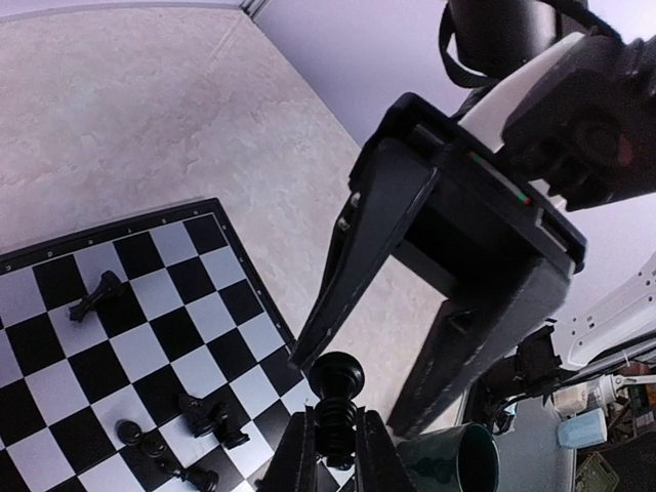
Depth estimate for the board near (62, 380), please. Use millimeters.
about 164 mm
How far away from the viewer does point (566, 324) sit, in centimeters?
about 41.5 cm
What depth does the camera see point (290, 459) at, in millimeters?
about 69 mm
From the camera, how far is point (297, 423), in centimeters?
about 8.3 cm
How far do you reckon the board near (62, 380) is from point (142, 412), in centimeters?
about 5.5 cm
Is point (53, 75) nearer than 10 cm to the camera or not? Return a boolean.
false
